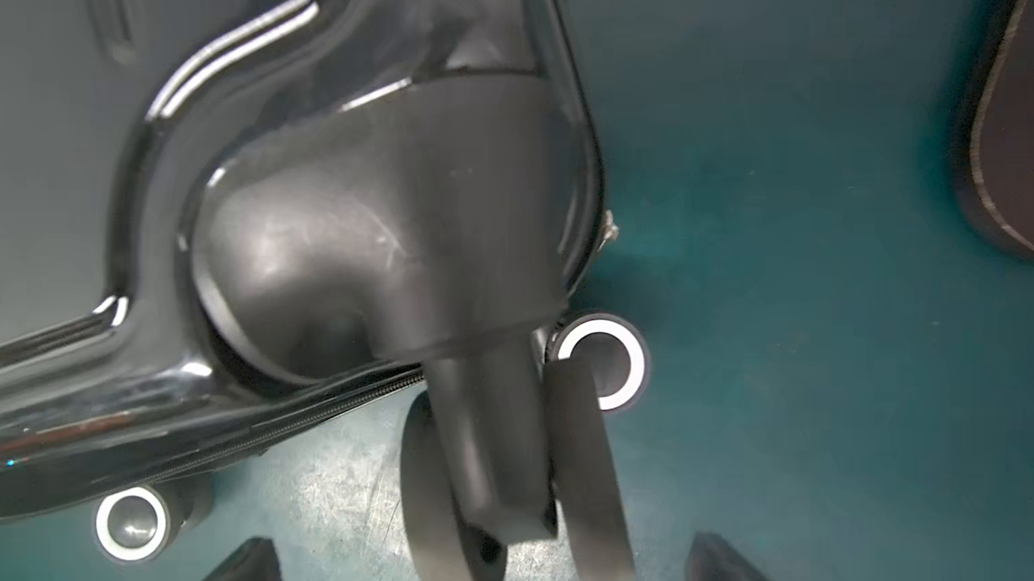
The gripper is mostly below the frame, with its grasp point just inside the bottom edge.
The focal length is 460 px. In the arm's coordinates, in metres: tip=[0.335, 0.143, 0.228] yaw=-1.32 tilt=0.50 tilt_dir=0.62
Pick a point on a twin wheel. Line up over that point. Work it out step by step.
Twin wheel: at (516, 495)
Spot straight below the gripper: (474, 544)
Offset right in the image ≈ 0.011 m
Offset up in the image ≈ 0.015 m
Image right, in the arm's axes = (cos(yaw), sin(yaw)) = (cos(-1.32), sin(-1.32)) = (0.248, -0.969)
Image up, in the arm's axes = (-sin(yaw), cos(yaw)) = (0.969, 0.248)
Move = offset right * image right + offset up * image up = 0.011 * (0.248, -0.969) + 0.015 * (0.969, 0.248) = (0.017, -0.007) m
Goal = tip + move = (0.335, 0.143) + (0.017, -0.007) = (0.352, 0.136) m
Distance to move = sqrt(0.017^2 + (-0.007)^2) = 0.018 m
Lined up to begin with (within 0.02 m)? 0.018 < 0.02, so yes
